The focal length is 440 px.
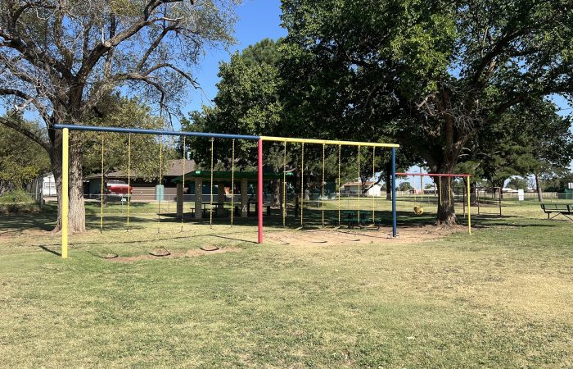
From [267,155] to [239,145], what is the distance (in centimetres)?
1010

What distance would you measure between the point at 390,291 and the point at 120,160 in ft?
94.3

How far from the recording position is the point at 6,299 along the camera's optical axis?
6238 millimetres

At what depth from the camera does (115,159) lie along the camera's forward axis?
106ft

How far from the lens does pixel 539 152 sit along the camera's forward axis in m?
42.3

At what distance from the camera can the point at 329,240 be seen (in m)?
13.9

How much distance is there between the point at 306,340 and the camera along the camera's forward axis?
15.4 feet

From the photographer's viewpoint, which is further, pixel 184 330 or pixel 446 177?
pixel 446 177

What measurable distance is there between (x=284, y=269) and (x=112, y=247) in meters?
5.37

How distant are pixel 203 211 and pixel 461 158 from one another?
25236 millimetres

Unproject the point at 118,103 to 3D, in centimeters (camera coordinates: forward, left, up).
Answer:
(1866, 710, 341)

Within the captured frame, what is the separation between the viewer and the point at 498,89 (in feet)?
54.6

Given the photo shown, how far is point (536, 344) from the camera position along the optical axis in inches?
182

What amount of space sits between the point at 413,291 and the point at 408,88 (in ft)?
28.3

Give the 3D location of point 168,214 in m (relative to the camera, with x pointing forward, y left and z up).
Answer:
(28.12, 7.53, -1.90)

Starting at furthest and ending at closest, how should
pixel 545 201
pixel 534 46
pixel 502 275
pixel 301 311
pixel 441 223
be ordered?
1. pixel 545 201
2. pixel 441 223
3. pixel 534 46
4. pixel 502 275
5. pixel 301 311

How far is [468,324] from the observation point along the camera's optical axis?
5309 millimetres

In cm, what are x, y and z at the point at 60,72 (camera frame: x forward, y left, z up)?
(1474, 753, 373)

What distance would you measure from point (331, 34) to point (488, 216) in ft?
54.8

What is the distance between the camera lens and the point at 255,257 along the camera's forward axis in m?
10.4

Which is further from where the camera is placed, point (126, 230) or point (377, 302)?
point (126, 230)

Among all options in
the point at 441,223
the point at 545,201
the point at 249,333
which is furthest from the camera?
the point at 545,201
